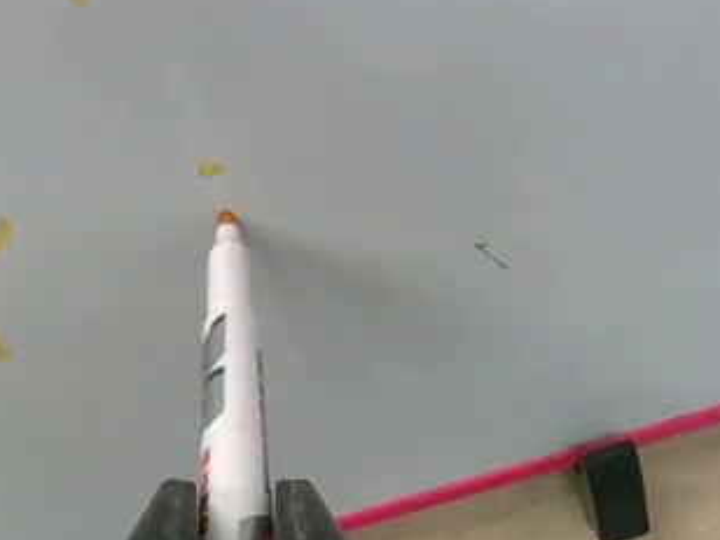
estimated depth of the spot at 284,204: 20.3 centimeters
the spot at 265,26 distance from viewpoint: 18.2 centimeters
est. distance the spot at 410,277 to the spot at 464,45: 5.0 centimeters
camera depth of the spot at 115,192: 19.5 centimeters
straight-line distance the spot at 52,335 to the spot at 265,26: 7.8 centimeters
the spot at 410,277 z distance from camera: 21.8 centimeters
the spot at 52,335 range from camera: 20.9 centimeters
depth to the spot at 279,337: 22.0 centimeters
